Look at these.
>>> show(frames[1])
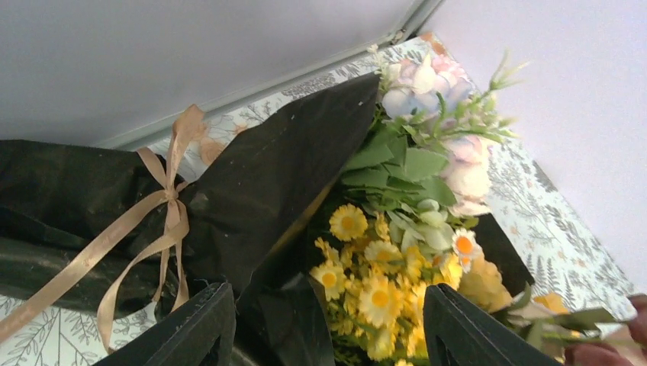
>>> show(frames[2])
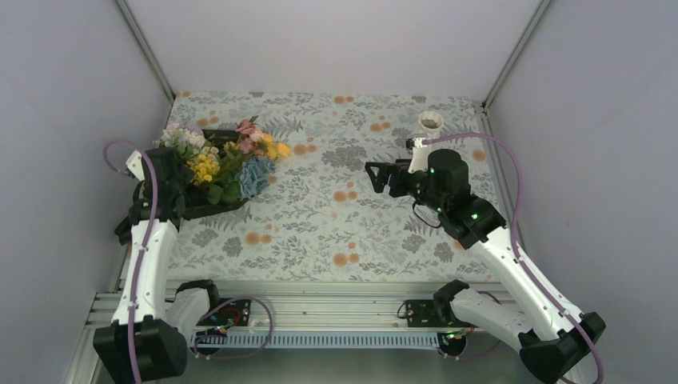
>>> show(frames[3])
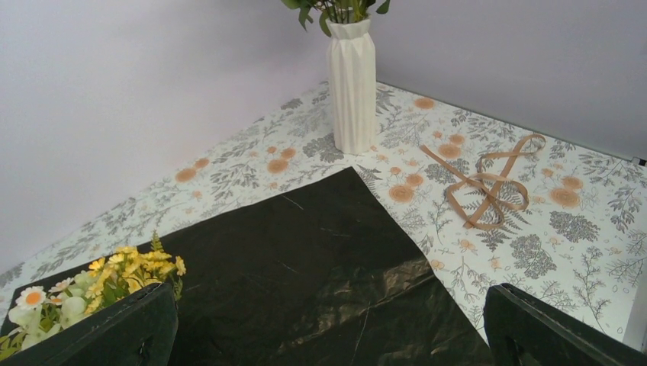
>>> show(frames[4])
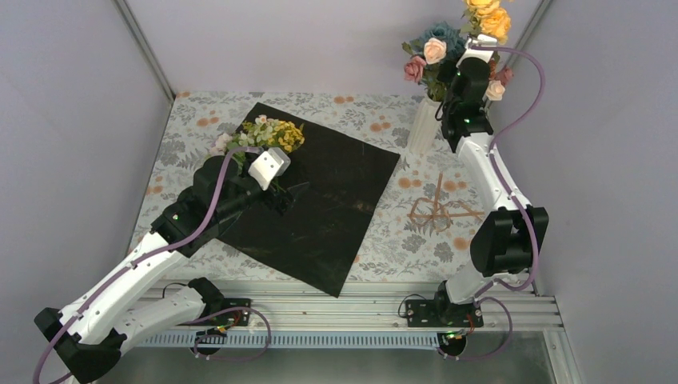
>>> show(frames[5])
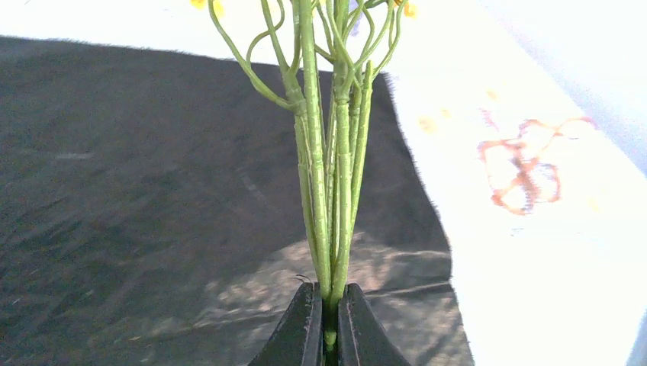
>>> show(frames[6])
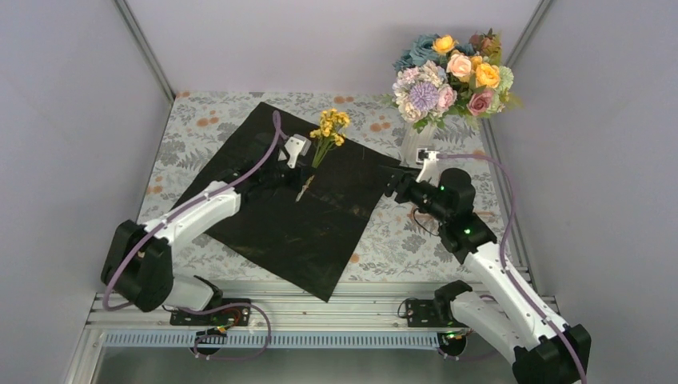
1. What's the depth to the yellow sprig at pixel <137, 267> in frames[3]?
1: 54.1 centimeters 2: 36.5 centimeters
2
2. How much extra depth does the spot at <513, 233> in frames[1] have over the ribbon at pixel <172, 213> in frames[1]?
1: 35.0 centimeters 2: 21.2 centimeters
2
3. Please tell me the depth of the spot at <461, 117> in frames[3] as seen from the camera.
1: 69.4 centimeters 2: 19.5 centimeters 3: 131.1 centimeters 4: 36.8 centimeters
1
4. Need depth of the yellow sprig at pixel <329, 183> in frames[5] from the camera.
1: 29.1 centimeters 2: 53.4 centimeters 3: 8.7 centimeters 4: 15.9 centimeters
3
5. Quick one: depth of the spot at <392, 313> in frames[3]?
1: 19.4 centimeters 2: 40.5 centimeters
2
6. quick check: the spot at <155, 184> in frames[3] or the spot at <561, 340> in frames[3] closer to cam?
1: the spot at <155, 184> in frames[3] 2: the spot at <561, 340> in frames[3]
2
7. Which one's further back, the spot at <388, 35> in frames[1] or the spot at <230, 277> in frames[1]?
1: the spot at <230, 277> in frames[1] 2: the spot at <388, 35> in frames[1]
2
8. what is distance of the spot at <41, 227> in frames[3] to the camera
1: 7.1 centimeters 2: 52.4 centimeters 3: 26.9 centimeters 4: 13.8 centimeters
2
